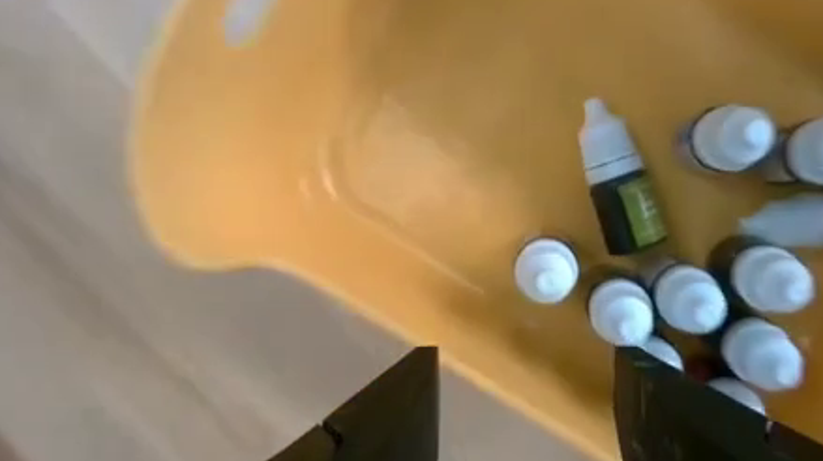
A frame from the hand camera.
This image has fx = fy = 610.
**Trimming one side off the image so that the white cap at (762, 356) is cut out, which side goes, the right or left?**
right

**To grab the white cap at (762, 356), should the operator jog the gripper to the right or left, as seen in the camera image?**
right

